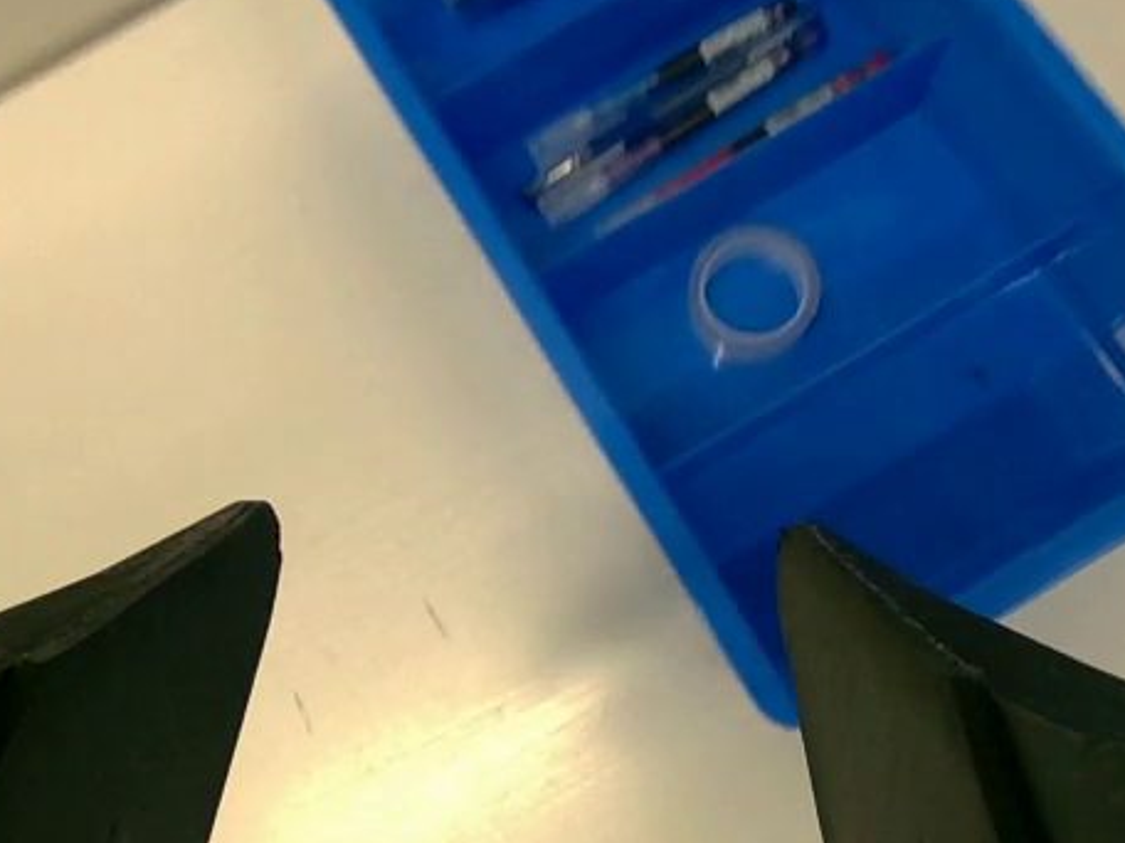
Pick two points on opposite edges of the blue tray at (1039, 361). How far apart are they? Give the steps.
True span ≈ 19.3 cm
Edges: (530, 326), (1035, 21)
Span in the image = sqrt((1035 - 530)^2 + (326 - 21)^2) = 590 px
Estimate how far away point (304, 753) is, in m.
0.379
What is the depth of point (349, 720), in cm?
37.9
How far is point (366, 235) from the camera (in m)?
0.418
